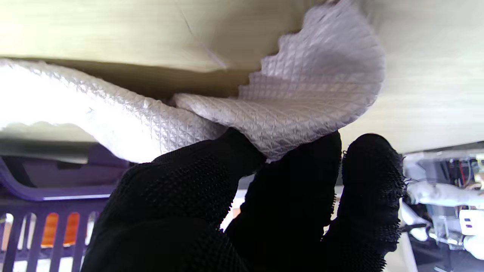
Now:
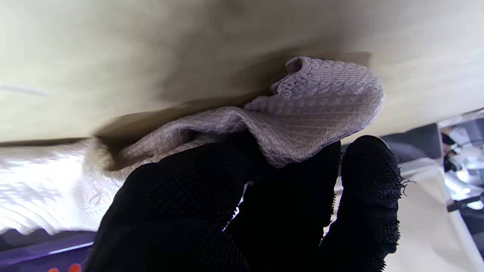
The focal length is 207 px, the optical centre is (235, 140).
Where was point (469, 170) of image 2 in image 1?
[420, 203]
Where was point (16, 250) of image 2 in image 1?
[47, 189]
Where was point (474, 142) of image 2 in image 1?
[429, 180]
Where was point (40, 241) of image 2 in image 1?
[69, 185]
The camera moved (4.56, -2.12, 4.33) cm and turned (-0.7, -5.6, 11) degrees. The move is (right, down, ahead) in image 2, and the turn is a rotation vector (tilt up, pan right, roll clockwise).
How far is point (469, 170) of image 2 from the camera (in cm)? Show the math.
In image 1: (420, 203)
Lens distortion: too large to triangulate
Depth: about 107.3 cm
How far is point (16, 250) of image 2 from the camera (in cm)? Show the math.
In image 1: (47, 189)
Lens distortion: too large to triangulate
Depth: about 19.4 cm
